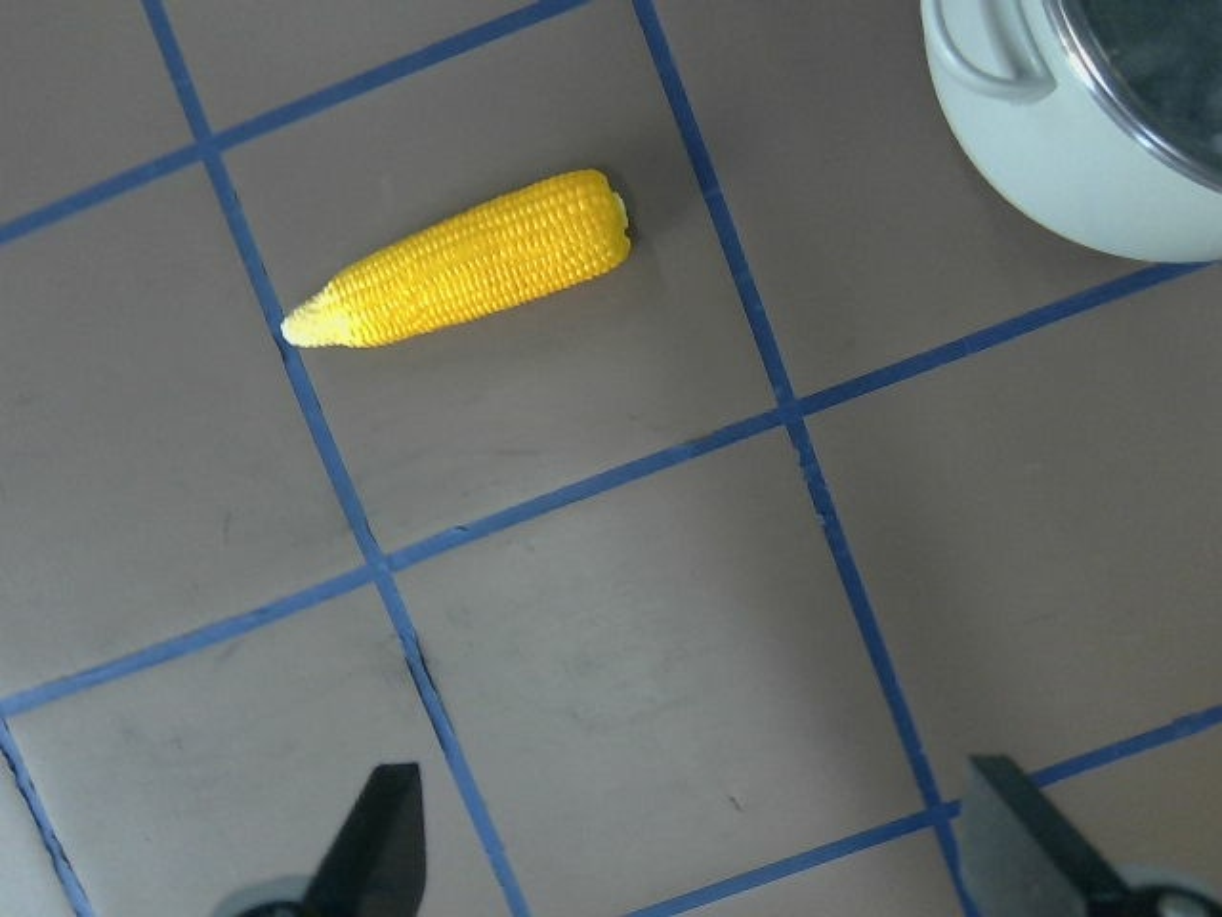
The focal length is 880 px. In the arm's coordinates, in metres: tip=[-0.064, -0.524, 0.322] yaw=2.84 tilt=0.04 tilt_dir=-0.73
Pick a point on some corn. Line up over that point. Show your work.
Corn: at (545, 237)
Going straight down, the gripper lands at: (661, 516)
Error right in the image ≈ -0.056 m
Error up in the image ≈ 0.140 m
Image right, in the arm's axes = (cos(yaw), sin(yaw)) = (cos(2.84), sin(2.84)) = (-0.955, 0.297)
Image up, in the arm's axes = (-sin(yaw), cos(yaw)) = (-0.297, -0.955)
Move = error right · image right + error up · image up = -0.056 · (-0.955, 0.297) + 0.140 · (-0.297, -0.955) = (0.012, -0.150) m
New position = tip + move = (-0.064, -0.524) + (0.012, -0.150) = (-0.052, -0.674) m
Length of the move = √(0.012² + (-0.150)²) = 0.150 m
Lined up to begin with (within 0.02 m)? 0.150 ≥ 0.02, so no
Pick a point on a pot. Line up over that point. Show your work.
Pot: at (1083, 104)
Going straight down, the gripper lands at: (661, 516)
Error right in the image ≈ 0.154 m
Error up in the image ≈ 0.174 m
Image right, in the arm's axes = (cos(yaw), sin(yaw)) = (cos(2.84), sin(2.84)) = (-0.955, 0.297)
Image up, in the arm's axes = (-sin(yaw), cos(yaw)) = (-0.297, -0.955)
Move = error right · image right + error up · image up = 0.154 · (-0.955, 0.297) + 0.174 · (-0.297, -0.955) = (-0.199, -0.120) m
New position = tip + move = (-0.064, -0.524) + (-0.199, -0.120) = (-0.263, -0.644) m
Length of the move = √((-0.199)² + (-0.120)²) = 0.232 m
Lined up to begin with (within 0.02 m)? 0.232 ≥ 0.02, so no
